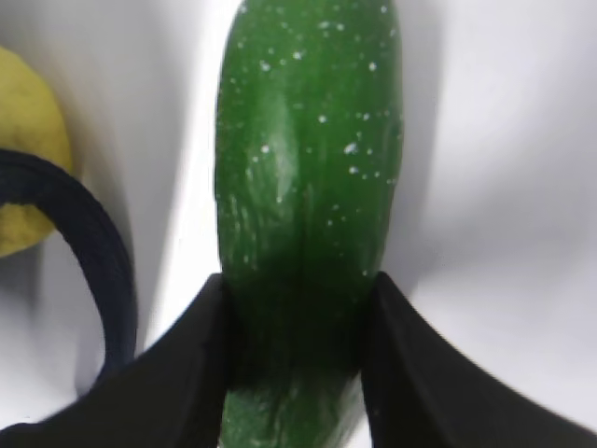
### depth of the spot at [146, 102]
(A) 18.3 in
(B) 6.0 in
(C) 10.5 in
(B) 6.0 in

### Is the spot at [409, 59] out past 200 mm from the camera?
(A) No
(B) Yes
(A) No

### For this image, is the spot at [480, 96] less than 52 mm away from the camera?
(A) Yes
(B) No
(B) No

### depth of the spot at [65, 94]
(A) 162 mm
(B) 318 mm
(A) 162 mm

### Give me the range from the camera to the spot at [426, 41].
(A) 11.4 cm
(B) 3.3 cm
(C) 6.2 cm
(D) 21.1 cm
(A) 11.4 cm

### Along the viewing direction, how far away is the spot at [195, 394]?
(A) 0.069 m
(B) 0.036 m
(A) 0.069 m

